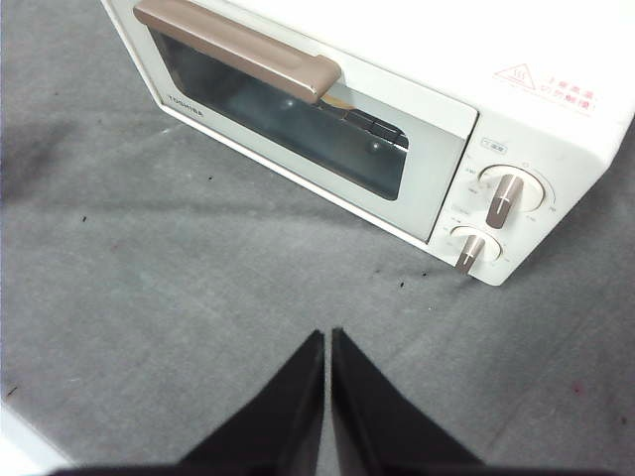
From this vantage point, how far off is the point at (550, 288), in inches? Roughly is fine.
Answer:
The depth is 15 in.
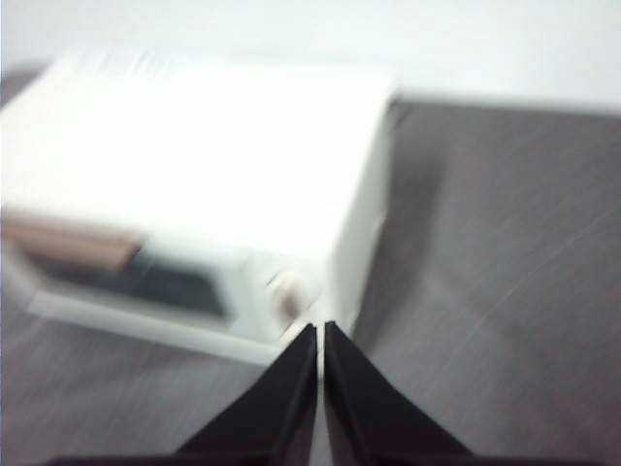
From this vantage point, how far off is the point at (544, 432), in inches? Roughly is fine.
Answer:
The depth is 15 in.
